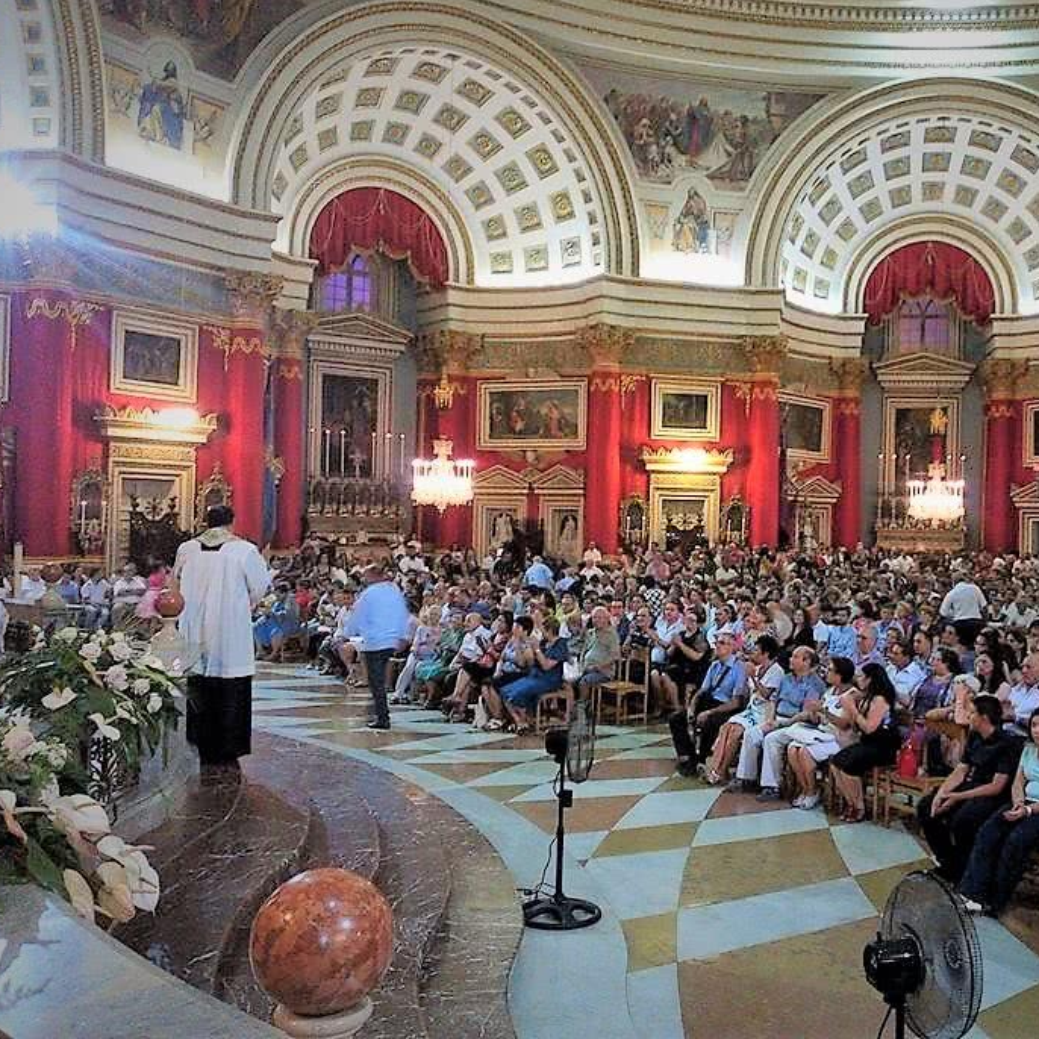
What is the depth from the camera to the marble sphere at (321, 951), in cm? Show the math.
Opposite edges: (321, 867), (321, 1017)
True size across the line of sight ≈ 26.1 cm
Size in the image = 1017 − 867 = 150 px
Focal length ≈ 1170 px
Depth = focal length × true size / size in the image = 1170 × 26.1 / 150 = 203.6 cm
